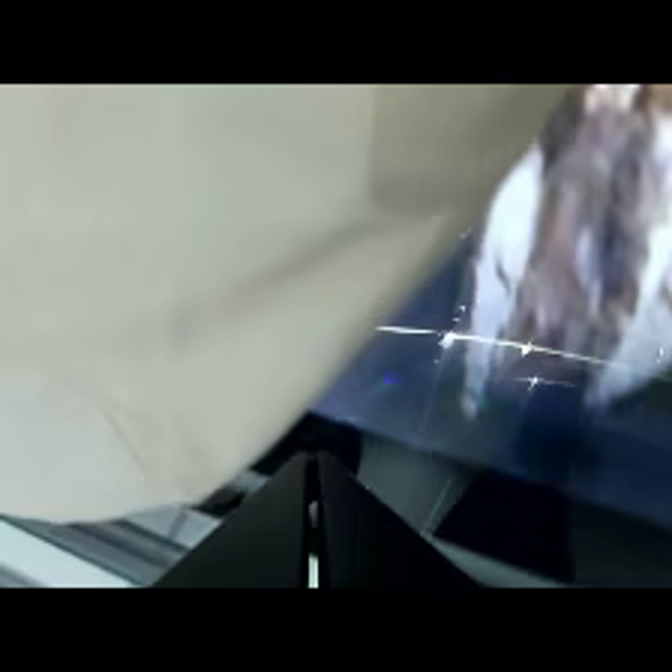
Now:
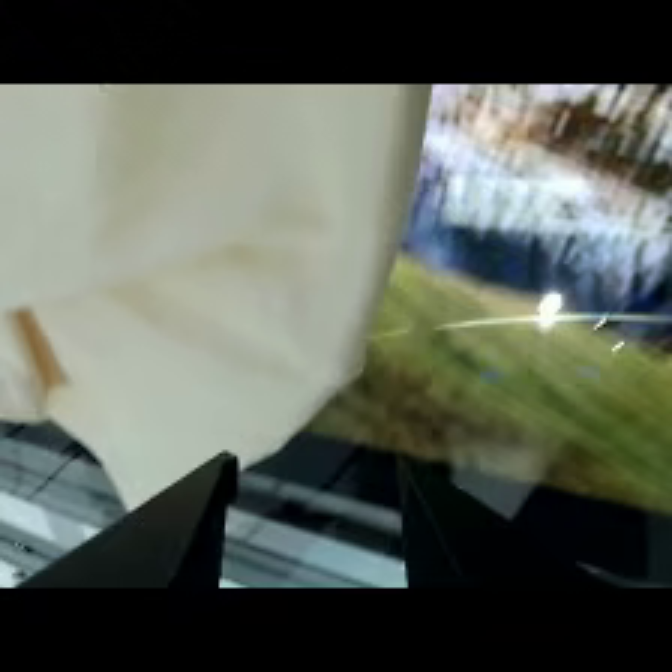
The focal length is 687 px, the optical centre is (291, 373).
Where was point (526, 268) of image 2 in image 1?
moved
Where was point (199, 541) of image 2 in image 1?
on the gripper
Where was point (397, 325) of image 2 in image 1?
moved
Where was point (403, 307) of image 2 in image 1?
moved
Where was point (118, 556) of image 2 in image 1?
on the gripper
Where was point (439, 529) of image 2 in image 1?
on the gripper
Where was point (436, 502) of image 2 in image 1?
on the gripper
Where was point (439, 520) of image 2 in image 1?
on the gripper
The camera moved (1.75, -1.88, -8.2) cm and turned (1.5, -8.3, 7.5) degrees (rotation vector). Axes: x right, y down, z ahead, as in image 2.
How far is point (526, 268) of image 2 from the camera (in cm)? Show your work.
Same point in image 1: it moved, so can't triangulate
Depth by eye ≈ 22.6 cm
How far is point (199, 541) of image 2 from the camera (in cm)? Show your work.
Same point in image 1: it moves with the camera, so can't triangulate
Depth by eye ≈ 13.4 cm
